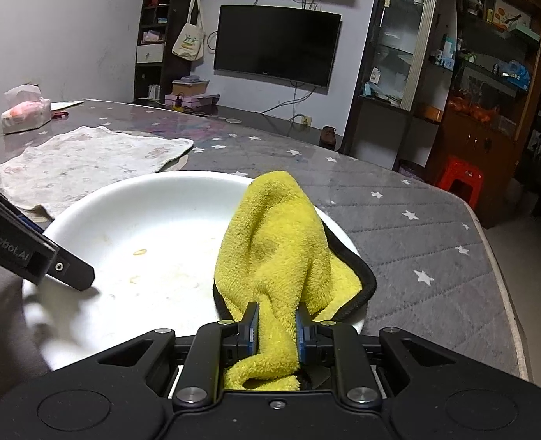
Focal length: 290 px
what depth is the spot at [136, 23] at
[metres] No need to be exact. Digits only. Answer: 1.98
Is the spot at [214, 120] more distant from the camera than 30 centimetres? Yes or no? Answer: yes
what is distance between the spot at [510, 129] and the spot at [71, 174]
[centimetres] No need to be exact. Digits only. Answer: 259
